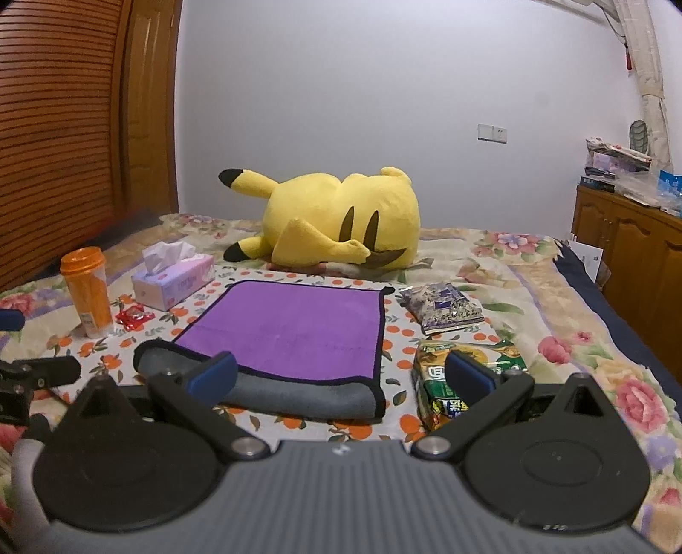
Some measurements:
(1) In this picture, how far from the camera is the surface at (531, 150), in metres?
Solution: Approximately 1.446 m.
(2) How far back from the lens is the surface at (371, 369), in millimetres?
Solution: Approximately 386 mm.
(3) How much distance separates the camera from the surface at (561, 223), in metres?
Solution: Approximately 1.554 m.
